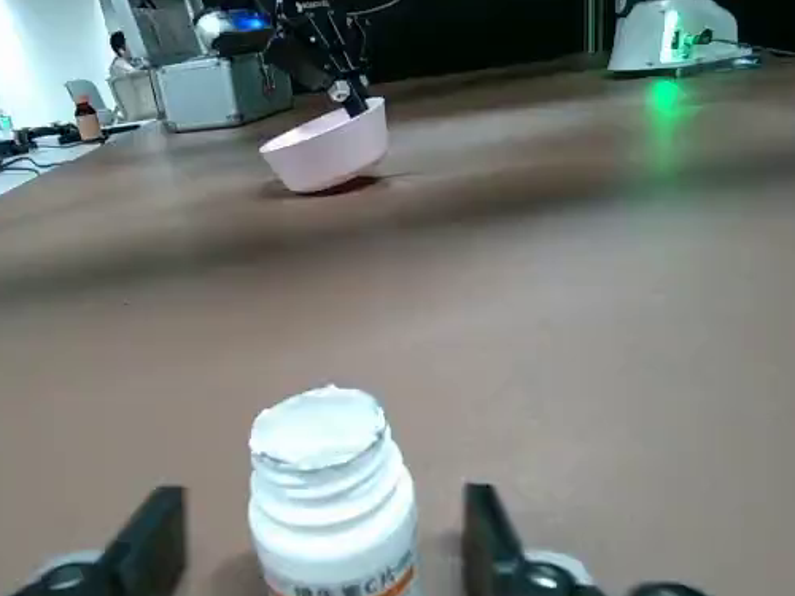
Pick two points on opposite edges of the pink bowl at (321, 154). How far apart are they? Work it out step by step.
Real span ≈ 10.4 cm
Edge pixels: (275, 174), (385, 127)
Span in pixels = √((385 - 275)² + (174 - 127)²) = 120 px
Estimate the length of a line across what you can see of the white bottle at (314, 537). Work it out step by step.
Real span ≈ 3.2 cm
Edge pixels: (255, 545), (415, 526)
Span in pixels = √((415 - 255)² + (545 - 526)²) = 161 px
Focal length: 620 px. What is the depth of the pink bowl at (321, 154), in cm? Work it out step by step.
Depth = focal length × real span / span in pixels = 620 × 10.4 / 120 = 53.7 cm
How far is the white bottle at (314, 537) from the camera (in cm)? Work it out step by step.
Depth = focal length × real span / span in pixels = 620 × 3.2 / 161 = 12.3 cm
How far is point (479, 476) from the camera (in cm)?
18.2
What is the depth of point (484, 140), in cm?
66.6
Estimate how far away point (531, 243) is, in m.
0.35
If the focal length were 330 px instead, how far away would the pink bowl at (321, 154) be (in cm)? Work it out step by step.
Depth = focal length × real span / span in pixels = 330 × 10.4 / 120 = 28.6 cm
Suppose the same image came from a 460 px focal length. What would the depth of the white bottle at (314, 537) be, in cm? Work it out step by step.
Depth = focal length × real span / span in pixels = 460 × 3.2 / 161 = 9.1 cm
